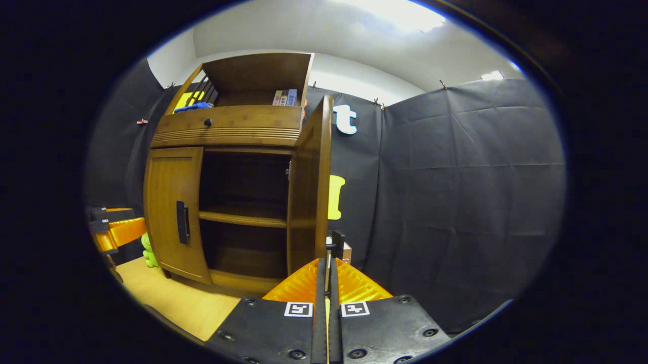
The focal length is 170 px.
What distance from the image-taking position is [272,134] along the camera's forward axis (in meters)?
0.409

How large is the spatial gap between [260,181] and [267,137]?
0.419 m

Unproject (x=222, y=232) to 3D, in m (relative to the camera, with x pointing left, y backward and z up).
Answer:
(0.543, -0.705, -0.282)

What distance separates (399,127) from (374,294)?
3.909 ft

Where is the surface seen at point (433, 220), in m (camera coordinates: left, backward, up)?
(-0.588, -0.718, -0.213)

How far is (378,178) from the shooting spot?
1.139m

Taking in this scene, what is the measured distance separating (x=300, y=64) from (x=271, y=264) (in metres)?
1.113

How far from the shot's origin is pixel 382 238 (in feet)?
3.364

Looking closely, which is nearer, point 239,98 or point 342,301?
point 342,301

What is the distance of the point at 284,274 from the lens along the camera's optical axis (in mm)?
596

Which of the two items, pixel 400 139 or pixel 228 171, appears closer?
pixel 228 171

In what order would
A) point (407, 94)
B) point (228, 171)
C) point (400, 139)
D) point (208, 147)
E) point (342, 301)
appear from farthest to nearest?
point (407, 94)
point (400, 139)
point (228, 171)
point (208, 147)
point (342, 301)

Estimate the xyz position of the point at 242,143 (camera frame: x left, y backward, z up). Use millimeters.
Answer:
(227, -390, 133)

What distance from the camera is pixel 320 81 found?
4.219 feet

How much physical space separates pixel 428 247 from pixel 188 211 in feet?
3.558

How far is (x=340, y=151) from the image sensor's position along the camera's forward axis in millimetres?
1070

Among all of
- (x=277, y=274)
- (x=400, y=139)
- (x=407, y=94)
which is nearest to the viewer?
(x=277, y=274)

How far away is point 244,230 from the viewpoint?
742 mm

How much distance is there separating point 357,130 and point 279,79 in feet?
2.229

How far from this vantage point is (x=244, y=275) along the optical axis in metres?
0.525

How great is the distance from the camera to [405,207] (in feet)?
2.960

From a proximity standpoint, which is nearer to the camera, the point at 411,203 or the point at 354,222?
the point at 411,203

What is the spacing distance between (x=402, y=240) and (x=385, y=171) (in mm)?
554
